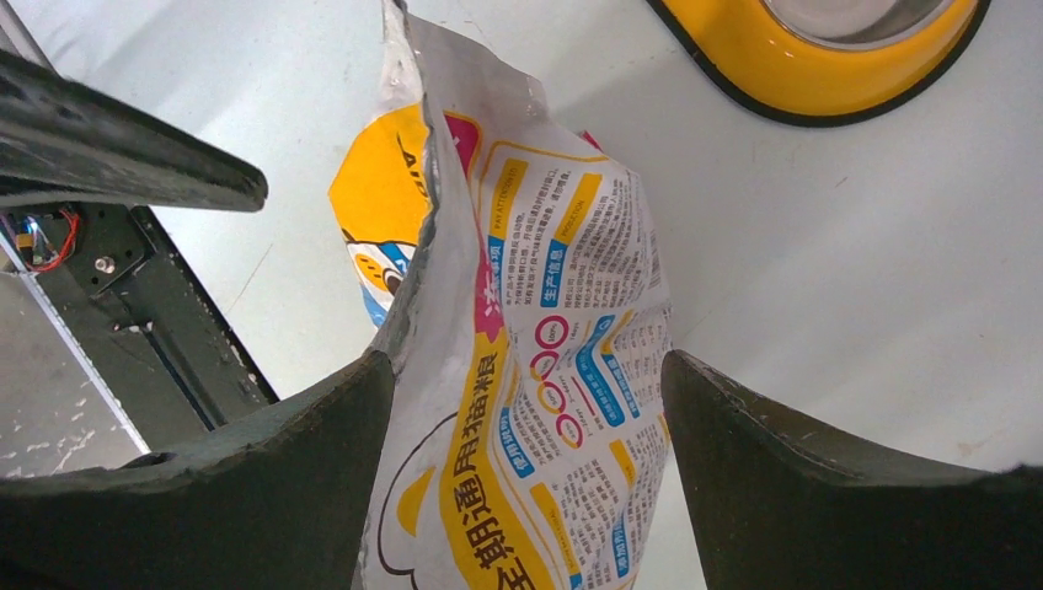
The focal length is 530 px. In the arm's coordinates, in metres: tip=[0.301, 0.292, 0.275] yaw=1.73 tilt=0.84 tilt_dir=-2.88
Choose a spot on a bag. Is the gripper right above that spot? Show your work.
Bag: at (493, 220)
Where the gripper would land: (551, 320)
Gap right in the image ≈ -0.022 m
Gap up in the image ≈ 0.046 m
Image right, in the arm's axes = (cos(yaw), sin(yaw)) = (cos(1.73), sin(1.73)) = (-0.159, 0.987)
Image up, in the arm's axes = (-sin(yaw), cos(yaw)) = (-0.987, -0.159)
Move = gap right × image right + gap up × image up = -0.022 × (-0.159, 0.987) + 0.046 × (-0.987, -0.159) = (-0.042, -0.029) m
Target = tip + move = (0.301, 0.292) + (-0.042, -0.029) = (0.259, 0.263) m
Distance to move = √((-0.042)² + (-0.029)²) = 0.051 m
Lined up (within 0.02 m)? 0.051 ≥ 0.02, so no
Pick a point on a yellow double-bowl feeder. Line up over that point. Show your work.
Yellow double-bowl feeder: at (819, 62)
Where the gripper would land: (551, 320)
Gap right in the image ≈ 0.170 m
Gap up in the image ≈ 0.159 m
Image right, in the arm's axes = (cos(yaw), sin(yaw)) = (cos(1.73), sin(1.73)) = (-0.159, 0.987)
Image up, in the arm's axes = (-sin(yaw), cos(yaw)) = (-0.987, -0.159)
Move = gap right × image right + gap up × image up = 0.170 × (-0.159, 0.987) + 0.159 × (-0.987, -0.159) = (-0.184, 0.143) m
Target = tip + move = (0.301, 0.292) + (-0.184, 0.143) = (0.117, 0.435) m
Distance to move = √((-0.184)² + 0.143²) = 0.233 m
Lined up already (within 0.02 m)? 0.233 ≥ 0.02, so no
